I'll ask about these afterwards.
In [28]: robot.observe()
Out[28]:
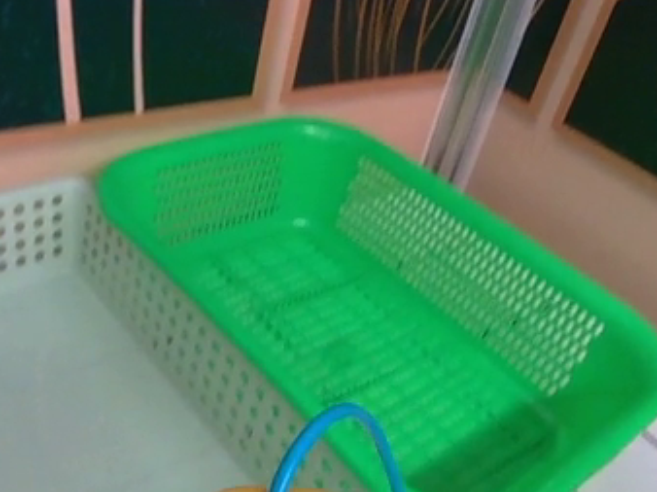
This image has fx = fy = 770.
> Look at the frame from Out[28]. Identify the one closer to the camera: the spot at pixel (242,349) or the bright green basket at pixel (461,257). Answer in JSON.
{"value": "spot at pixel (242,349)"}
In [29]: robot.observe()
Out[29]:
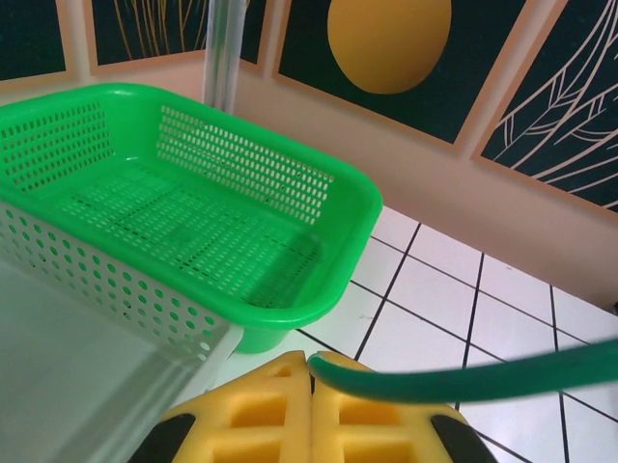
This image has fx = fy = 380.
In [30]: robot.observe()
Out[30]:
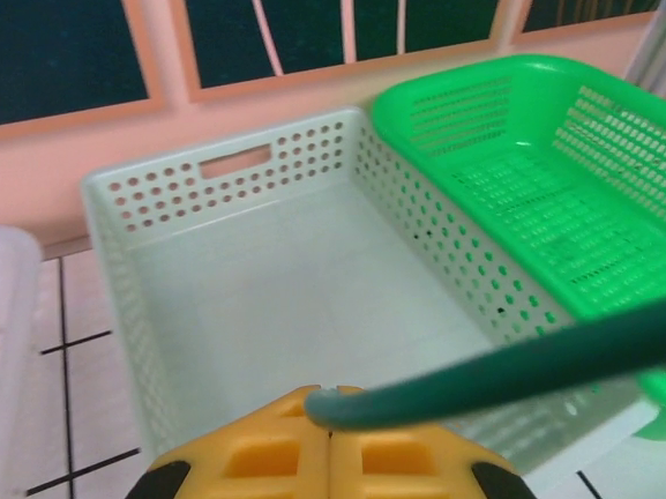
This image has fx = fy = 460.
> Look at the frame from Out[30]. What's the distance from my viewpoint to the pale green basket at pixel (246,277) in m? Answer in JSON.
{"value_m": 0.389}
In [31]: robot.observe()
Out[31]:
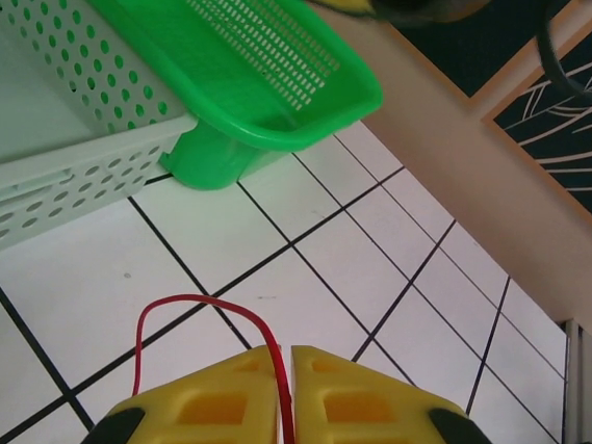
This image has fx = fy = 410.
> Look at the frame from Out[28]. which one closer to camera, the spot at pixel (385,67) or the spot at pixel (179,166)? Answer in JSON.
{"value": "spot at pixel (179,166)"}
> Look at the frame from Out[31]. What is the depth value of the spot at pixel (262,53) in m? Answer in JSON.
{"value_m": 0.463}
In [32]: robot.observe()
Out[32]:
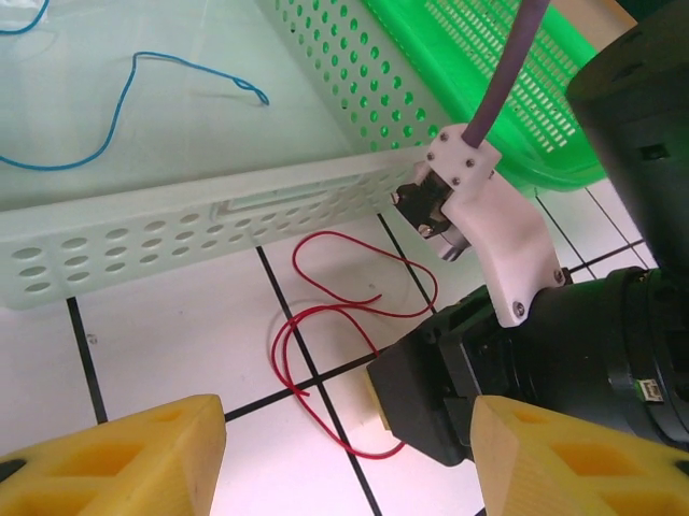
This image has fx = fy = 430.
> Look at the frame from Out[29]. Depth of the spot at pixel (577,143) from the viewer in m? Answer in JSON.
{"value_m": 0.497}
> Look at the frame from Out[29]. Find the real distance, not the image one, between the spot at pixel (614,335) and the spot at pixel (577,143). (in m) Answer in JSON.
{"value_m": 0.251}
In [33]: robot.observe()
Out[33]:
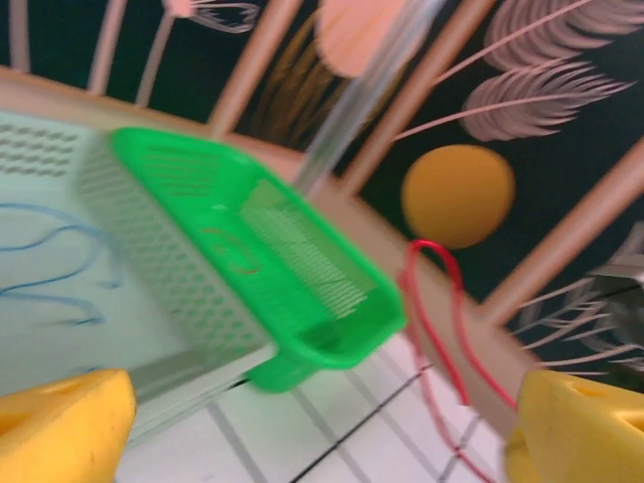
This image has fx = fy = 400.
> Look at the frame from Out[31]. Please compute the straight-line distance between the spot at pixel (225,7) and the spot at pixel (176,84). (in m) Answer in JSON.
{"value_m": 0.284}
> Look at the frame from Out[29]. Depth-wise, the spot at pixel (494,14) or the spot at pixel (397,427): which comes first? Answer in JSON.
{"value": "spot at pixel (397,427)"}
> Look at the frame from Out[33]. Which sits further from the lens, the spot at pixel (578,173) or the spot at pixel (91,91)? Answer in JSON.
{"value": "spot at pixel (578,173)"}
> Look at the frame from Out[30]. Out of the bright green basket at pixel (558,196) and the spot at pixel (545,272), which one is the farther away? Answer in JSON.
{"value": "bright green basket at pixel (558,196)"}
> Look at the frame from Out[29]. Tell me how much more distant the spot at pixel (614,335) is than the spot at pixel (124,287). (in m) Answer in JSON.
{"value_m": 0.184}
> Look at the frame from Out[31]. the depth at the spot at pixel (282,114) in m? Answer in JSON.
{"value_m": 0.463}
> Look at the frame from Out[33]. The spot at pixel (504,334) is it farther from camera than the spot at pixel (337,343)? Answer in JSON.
{"value": true}
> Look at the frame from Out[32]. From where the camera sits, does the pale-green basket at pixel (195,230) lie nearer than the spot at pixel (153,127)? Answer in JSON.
{"value": true}
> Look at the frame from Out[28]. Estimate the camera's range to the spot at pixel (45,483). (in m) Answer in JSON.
{"value_m": 0.438}
